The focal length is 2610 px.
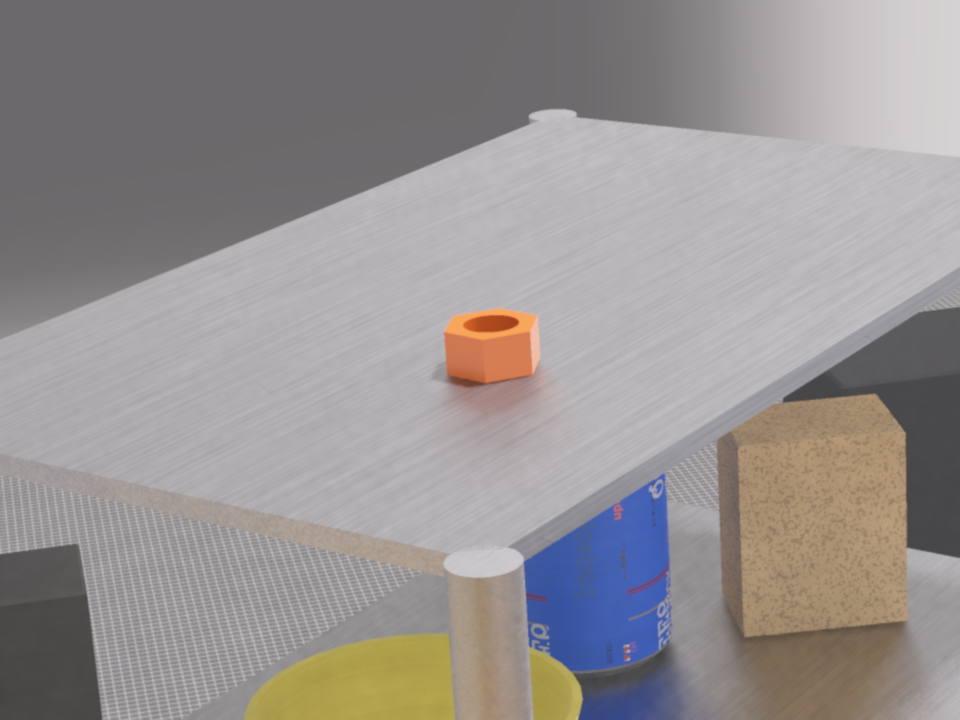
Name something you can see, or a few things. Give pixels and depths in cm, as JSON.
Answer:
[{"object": "box", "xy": [814, 517], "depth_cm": 95.2}]

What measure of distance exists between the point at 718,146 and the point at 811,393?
2572mm

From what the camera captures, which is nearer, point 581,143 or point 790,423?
point 790,423

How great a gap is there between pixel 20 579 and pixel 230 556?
1743 mm

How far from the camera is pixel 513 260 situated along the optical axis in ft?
2.883

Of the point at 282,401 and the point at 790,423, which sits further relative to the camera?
the point at 790,423

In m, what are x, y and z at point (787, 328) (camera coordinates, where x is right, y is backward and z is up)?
(0.093, -0.793, 0.010)

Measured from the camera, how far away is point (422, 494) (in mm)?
682

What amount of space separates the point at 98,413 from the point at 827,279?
239 mm

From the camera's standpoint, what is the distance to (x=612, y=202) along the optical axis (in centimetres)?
94.0

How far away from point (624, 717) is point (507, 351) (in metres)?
0.201

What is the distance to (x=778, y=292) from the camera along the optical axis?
0.827 metres

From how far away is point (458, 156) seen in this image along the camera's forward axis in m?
1.017

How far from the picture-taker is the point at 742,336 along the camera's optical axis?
0.788 metres

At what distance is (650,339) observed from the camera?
791 millimetres

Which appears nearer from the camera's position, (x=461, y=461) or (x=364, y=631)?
(x=461, y=461)

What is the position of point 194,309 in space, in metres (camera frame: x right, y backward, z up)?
(-0.093, -0.849, 0.016)

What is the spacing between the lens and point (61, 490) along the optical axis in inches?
193.92
